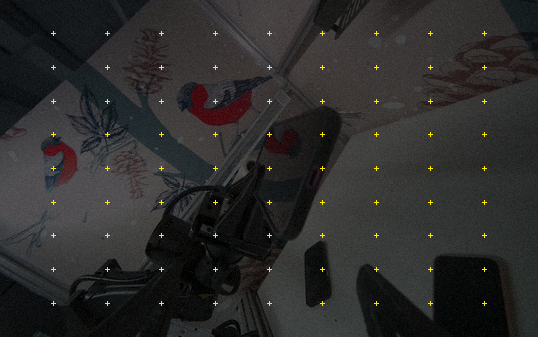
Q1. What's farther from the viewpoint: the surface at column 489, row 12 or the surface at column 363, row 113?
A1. The surface at column 363, row 113.

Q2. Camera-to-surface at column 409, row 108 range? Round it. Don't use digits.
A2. Fifty-eight centimetres.

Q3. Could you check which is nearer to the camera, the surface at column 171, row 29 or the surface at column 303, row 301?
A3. The surface at column 303, row 301.

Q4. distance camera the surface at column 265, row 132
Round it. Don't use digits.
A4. Seventy-one centimetres.

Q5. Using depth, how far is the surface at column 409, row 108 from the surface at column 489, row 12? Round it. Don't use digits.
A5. Twenty-five centimetres.

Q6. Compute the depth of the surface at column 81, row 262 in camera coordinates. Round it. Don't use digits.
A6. Sixty-one centimetres.

